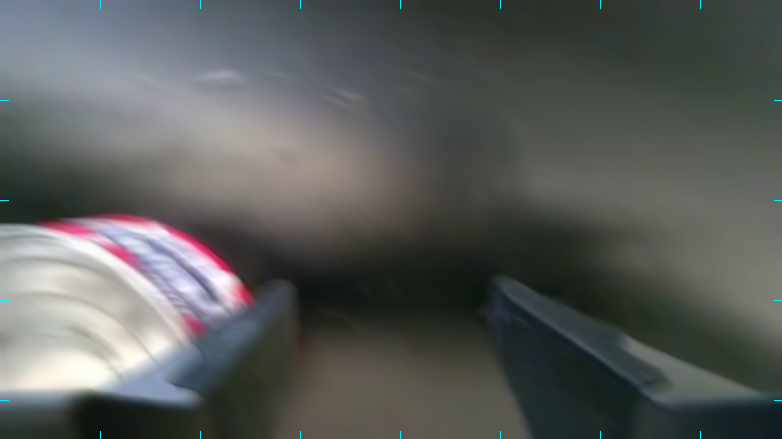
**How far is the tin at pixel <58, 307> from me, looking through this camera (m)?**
0.097

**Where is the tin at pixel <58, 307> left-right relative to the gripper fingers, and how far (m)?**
0.076 left

